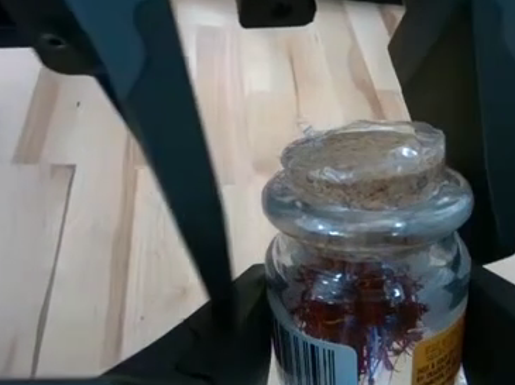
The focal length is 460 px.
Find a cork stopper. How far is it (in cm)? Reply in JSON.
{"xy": [367, 167], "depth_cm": 7.5}
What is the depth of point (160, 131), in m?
0.07
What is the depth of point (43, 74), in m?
0.39
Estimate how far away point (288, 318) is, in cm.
8.0
